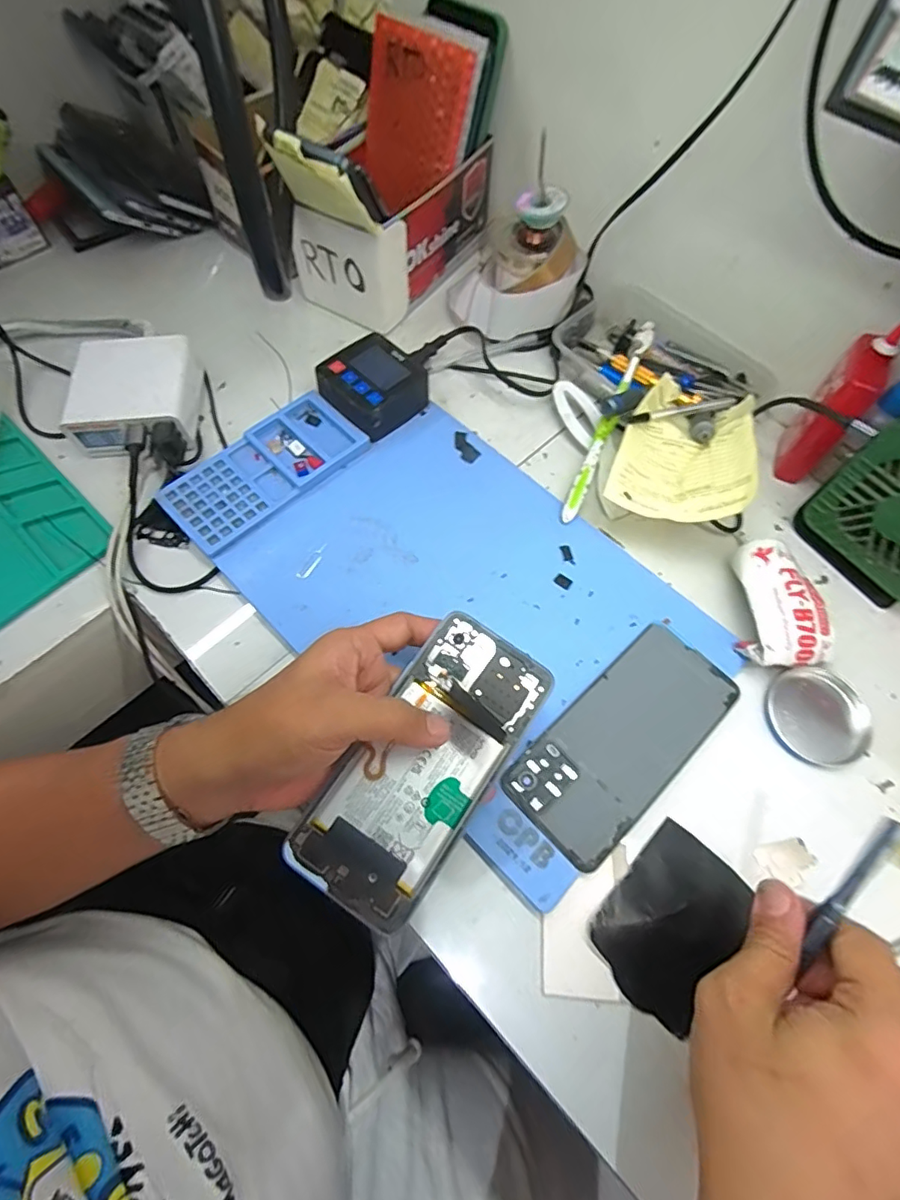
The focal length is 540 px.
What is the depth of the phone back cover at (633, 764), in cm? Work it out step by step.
Edge pixels: (708, 661), (540, 831)
Physical size ≈ 15.2 cm
Size in pixels = √((708 - 540)² + (831 - 661)²) = 239 px
Distance = focal length · physical size / size in pixels = 540 · 15.2 / 239 = 34.3 cm
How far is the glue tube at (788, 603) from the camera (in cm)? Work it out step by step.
Edge pixels: (774, 539), (774, 668)
Physical size ≈ 8.9 cm
Size in pixels = 668 - 539 = 129 px
Distance = focal length · physical size / size in pixels = 540 · 8.9 / 129 = 37.3 cm
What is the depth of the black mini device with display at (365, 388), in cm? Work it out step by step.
Edge pixels: (335, 409), (413, 357)
Physical size ≈ 7.7 cm
Size in pixels = √((413 - 335)² + (409 - 357)²) = 94 px
Distance = focal length · physical size / size in pixels = 540 · 7.7 / 94 = 44.2 cm
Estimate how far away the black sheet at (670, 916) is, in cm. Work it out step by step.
Edge pixels: (722, 860), (623, 996)
Physical size ≈ 9.5 cm
Size in pixels = √((722 - 623)² + (996 - 860)²) = 168 px
Distance = focal length · physical size / size in pixels = 540 · 9.5 / 168 = 30.5 cm
